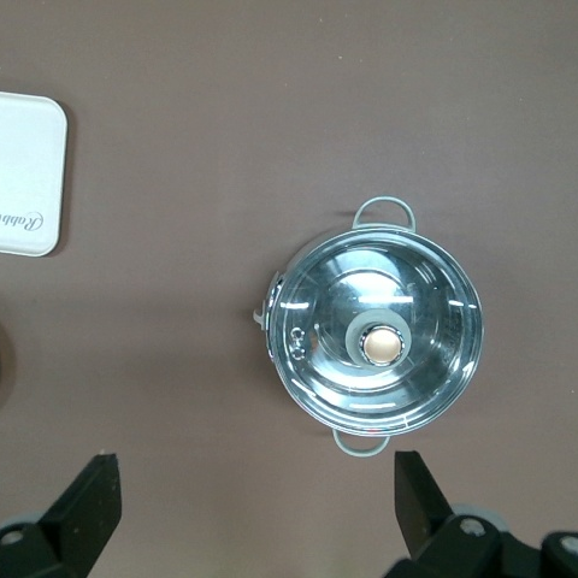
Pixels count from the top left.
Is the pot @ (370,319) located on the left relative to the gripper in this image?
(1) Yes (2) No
2
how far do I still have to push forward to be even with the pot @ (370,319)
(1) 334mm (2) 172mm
1
